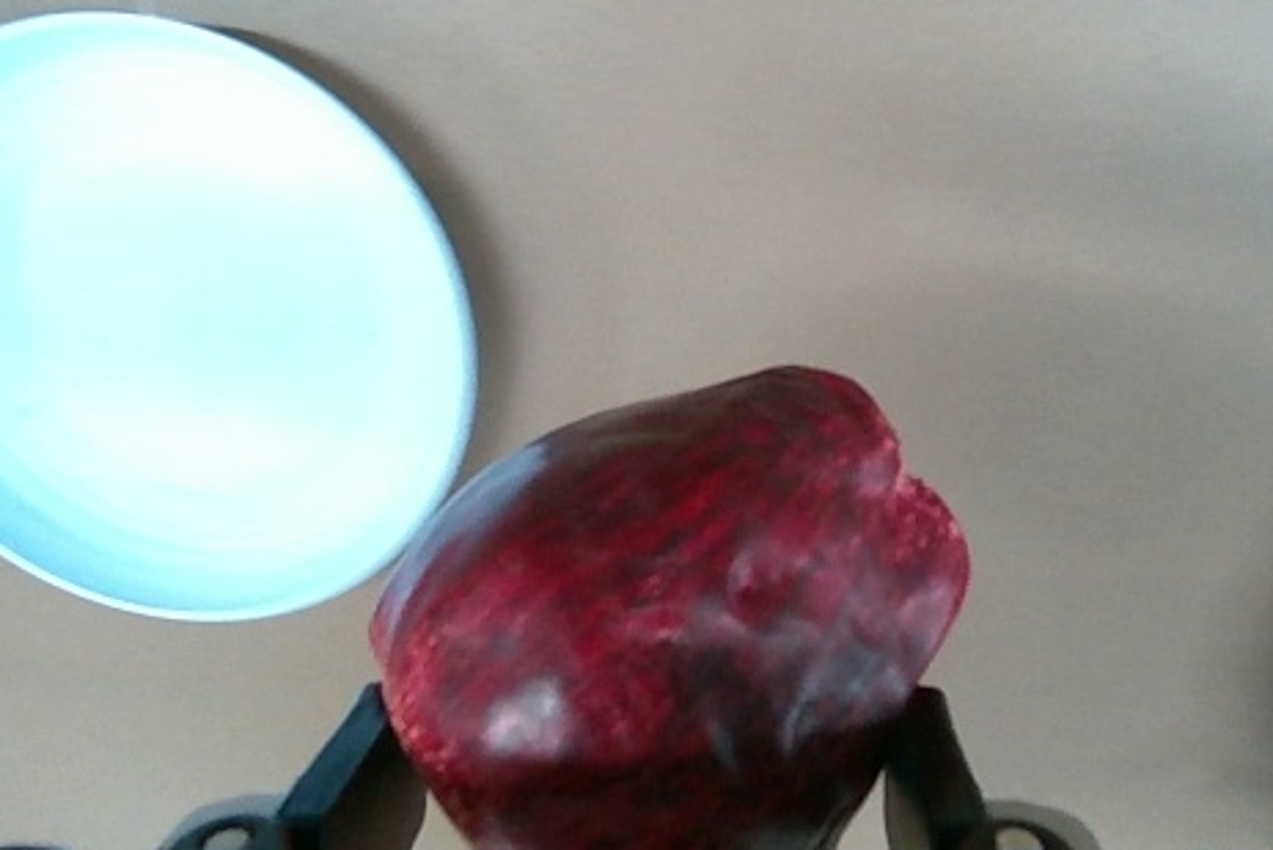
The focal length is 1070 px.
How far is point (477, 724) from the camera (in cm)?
12.5
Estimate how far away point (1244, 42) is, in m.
0.323
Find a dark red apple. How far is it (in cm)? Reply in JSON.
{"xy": [658, 636], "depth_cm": 12.5}
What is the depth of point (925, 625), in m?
0.148
